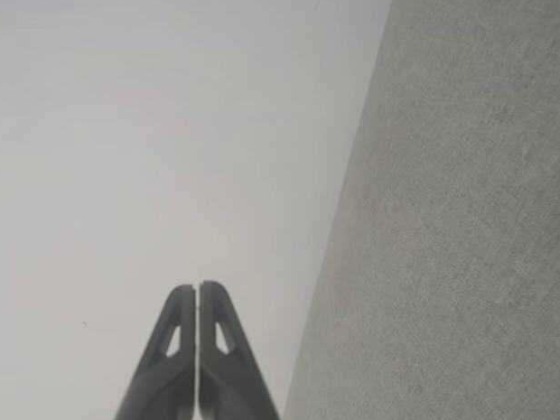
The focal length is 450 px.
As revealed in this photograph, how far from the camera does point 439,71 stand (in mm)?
274

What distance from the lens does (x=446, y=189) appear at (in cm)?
25.5

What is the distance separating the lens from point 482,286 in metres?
0.223

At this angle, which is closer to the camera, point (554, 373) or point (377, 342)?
point (554, 373)

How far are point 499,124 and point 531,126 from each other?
0.020 meters

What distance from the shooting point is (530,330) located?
195 mm

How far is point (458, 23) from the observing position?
0.845ft

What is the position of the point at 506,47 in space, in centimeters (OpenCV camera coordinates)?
(9.8, -7.2, 21.8)

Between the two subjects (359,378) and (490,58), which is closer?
(490,58)

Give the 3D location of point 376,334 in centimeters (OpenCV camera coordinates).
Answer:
(6.7, 8.9, 33.4)

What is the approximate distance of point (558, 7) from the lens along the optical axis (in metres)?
0.189

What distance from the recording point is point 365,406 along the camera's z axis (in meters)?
0.344

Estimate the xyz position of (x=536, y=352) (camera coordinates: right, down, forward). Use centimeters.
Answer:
(9.8, 5.6, 19.2)

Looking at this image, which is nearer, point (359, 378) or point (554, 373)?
point (554, 373)

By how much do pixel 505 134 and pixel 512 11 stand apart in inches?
2.10

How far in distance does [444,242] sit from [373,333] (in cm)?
11.2

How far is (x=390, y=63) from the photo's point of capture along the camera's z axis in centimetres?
34.8

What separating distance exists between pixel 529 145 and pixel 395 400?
179 mm

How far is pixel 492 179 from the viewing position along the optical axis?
0.723 ft

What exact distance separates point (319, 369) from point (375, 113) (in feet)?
0.872

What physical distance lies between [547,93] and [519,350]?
0.335 feet
